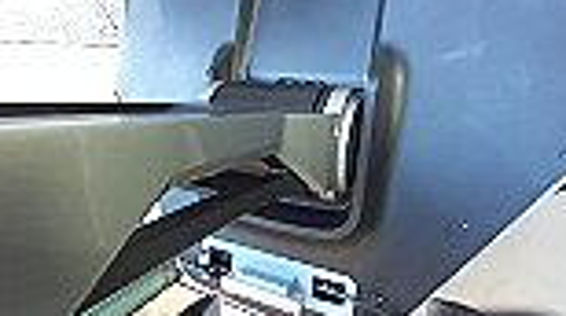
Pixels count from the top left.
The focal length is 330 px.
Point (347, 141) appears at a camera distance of 32 centimeters.
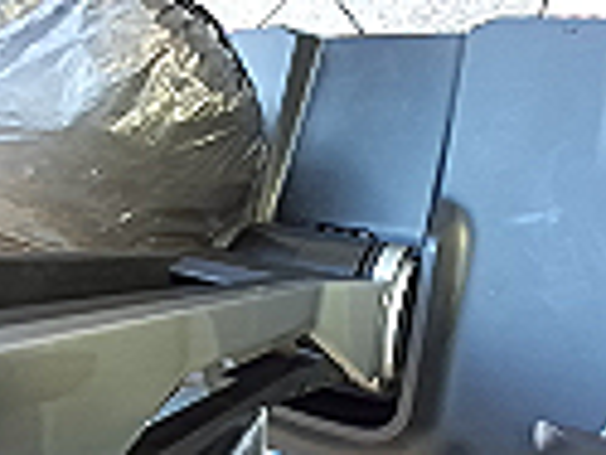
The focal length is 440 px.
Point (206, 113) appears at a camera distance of 31 centimeters.
